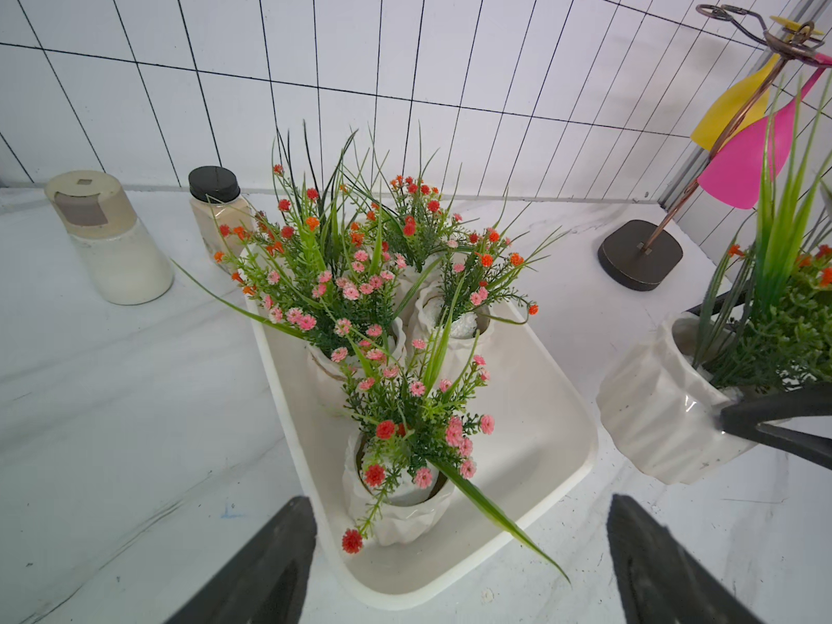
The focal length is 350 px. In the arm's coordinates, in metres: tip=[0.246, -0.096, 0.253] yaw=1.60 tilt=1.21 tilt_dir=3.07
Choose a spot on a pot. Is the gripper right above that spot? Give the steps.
Pot: at (655, 411)
Spot straight below the gripper: (385, 587)
Offset right in the image ≈ 0.151 m
Offset up in the image ≈ 0.081 m
Image right, in the arm's axes = (cos(yaw), sin(yaw)) = (cos(1.60), sin(1.60)) = (-0.029, 1.000)
Image up, in the arm's axes = (-sin(yaw), cos(yaw)) = (-1.000, -0.029)
Move = offset right × image right + offset up × image up = 0.151 × (-0.029, 1.000) + 0.081 × (-1.000, -0.029) = (-0.085, 0.149) m
New position = tip + move = (0.246, -0.096) + (-0.085, 0.149) = (0.161, 0.053) m
Distance to move = √((-0.085)² + 0.149²) = 0.172 m
Lined up (within 0.02 m)? 0.172 ≥ 0.02, so no
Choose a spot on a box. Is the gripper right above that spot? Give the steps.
Box: at (532, 421)
Spot straight below the gripper: (385, 587)
Offset right in the image ≈ 0.151 m
Offset up in the image ≈ 0.152 m
Image right, in the arm's axes = (cos(yaw), sin(yaw)) = (cos(1.60), sin(1.60)) = (-0.029, 1.000)
Image up, in the arm's axes = (-sin(yaw), cos(yaw)) = (-1.000, -0.029)
Move = offset right × image right + offset up × image up = 0.151 × (-0.029, 1.000) + 0.152 × (-1.000, -0.029) = (-0.156, 0.147) m
New position = tip + move = (0.246, -0.096) + (-0.156, 0.147) = (0.090, 0.051) m
Distance to move = √((-0.156)² + 0.147²) = 0.214 m
Lined up (within 0.02 m)? 0.214 ≥ 0.02, so no
